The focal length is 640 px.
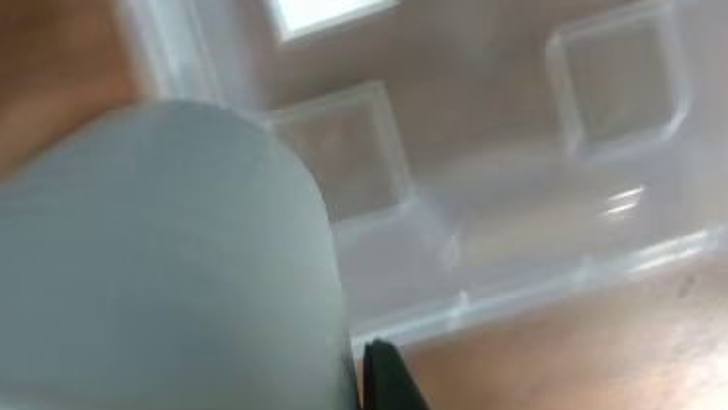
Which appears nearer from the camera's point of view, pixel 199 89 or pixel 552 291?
pixel 199 89

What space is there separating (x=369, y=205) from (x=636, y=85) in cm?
17.3

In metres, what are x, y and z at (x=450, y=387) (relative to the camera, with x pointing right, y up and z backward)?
(0.054, -0.113, -0.410)

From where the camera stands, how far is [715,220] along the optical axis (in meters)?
0.391

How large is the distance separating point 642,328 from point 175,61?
0.327 metres

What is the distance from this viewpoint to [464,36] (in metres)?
0.363

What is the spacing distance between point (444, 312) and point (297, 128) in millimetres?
144

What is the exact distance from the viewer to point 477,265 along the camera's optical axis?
393mm

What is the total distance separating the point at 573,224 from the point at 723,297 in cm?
10.7

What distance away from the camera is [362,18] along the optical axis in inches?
14.13

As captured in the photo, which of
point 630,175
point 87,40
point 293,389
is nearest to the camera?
point 293,389

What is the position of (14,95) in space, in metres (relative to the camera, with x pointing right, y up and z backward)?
(-0.203, 0.064, -0.363)

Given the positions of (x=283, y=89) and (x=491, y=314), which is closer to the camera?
(x=283, y=89)

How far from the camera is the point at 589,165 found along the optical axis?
381 millimetres

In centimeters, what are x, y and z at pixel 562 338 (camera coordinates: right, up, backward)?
(12.3, -8.2, -40.5)

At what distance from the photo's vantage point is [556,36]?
0.364m

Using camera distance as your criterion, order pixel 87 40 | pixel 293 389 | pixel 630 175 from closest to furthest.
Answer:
1. pixel 293 389
2. pixel 87 40
3. pixel 630 175

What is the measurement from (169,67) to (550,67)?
22.2 cm

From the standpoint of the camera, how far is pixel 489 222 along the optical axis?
38.7cm

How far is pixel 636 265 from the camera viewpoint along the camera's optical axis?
1.299ft

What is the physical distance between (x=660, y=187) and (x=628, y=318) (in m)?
0.084

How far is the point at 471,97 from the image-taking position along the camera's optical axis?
371mm
